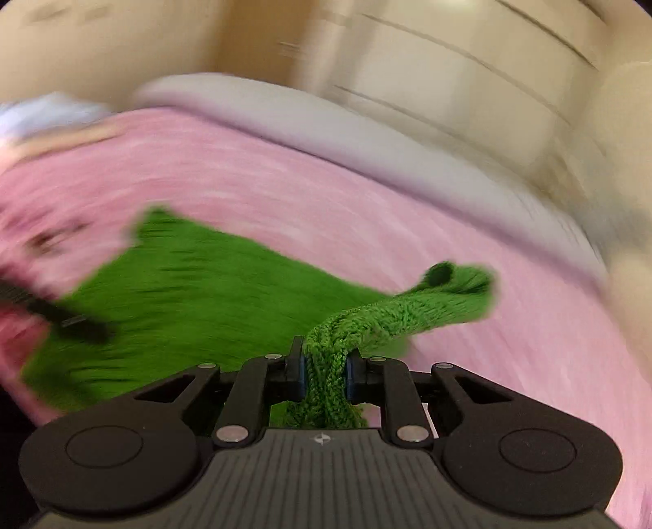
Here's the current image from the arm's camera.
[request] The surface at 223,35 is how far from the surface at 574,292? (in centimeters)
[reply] 262.5 centimeters.
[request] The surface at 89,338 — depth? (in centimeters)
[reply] 17.3 centimeters.
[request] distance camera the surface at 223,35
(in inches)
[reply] 65.6 inches.
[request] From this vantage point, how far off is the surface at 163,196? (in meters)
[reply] 0.422 meters.
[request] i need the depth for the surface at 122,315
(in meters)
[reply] 0.201 meters.
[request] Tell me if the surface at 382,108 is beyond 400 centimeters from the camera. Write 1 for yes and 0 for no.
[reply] 0
